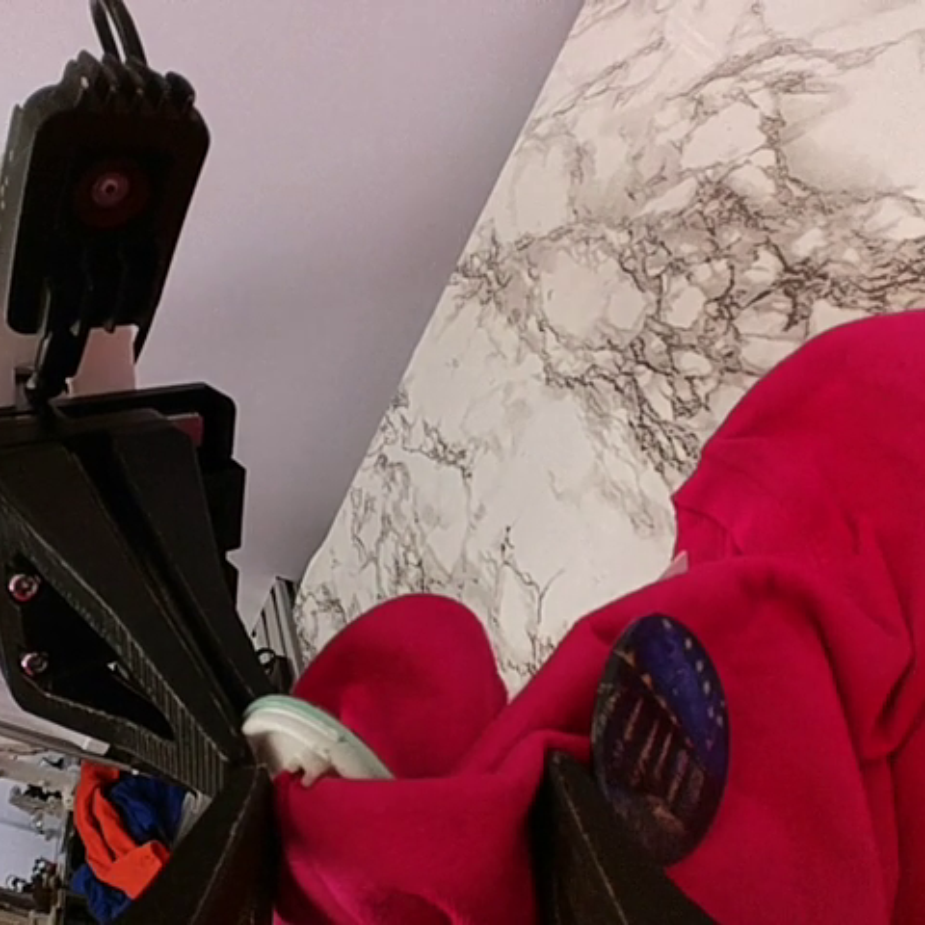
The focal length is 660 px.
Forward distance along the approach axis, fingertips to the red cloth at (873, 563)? 58 millimeters
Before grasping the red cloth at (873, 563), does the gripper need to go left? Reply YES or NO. NO
